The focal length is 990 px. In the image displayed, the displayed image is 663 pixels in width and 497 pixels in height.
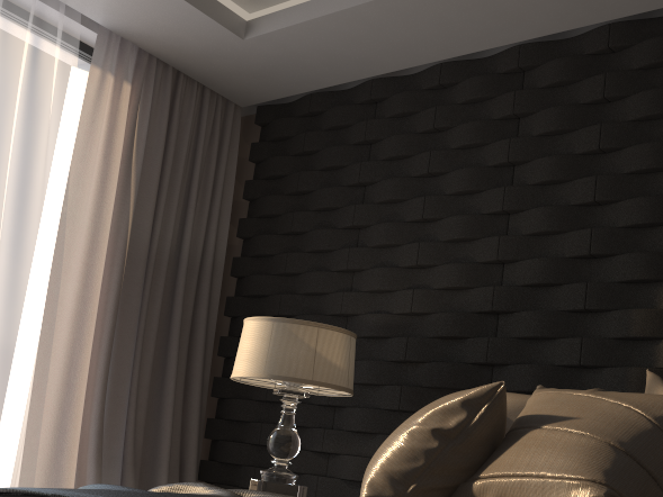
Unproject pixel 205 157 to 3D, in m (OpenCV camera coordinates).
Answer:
(-0.62, -0.45, 4.95)

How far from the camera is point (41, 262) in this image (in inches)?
165

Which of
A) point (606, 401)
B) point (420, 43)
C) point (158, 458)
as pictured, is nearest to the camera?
point (606, 401)

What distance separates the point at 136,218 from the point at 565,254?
6.57 feet

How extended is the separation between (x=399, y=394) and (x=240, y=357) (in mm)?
710

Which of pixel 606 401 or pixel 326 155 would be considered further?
pixel 326 155

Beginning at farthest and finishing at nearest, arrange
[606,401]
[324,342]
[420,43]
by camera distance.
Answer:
1. [420,43]
2. [324,342]
3. [606,401]

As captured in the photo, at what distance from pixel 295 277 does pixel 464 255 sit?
38.4 inches

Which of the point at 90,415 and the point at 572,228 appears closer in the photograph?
the point at 572,228

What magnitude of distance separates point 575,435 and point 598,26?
6.90 ft

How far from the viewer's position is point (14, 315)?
4064 mm

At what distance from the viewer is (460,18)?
12.7ft

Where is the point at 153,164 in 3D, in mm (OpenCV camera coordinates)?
(-821, -387, 4631)

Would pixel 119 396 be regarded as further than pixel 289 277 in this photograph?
No

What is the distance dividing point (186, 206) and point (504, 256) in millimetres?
1765

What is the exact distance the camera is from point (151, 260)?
459 centimetres

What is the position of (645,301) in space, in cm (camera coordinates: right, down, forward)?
(107, 18, 334)

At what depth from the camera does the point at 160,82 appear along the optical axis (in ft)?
15.5

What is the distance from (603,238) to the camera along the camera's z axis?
11.4ft

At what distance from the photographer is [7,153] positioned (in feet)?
13.2

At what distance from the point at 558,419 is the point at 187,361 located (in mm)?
2757

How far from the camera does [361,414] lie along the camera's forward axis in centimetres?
406

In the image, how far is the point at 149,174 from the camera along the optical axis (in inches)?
182
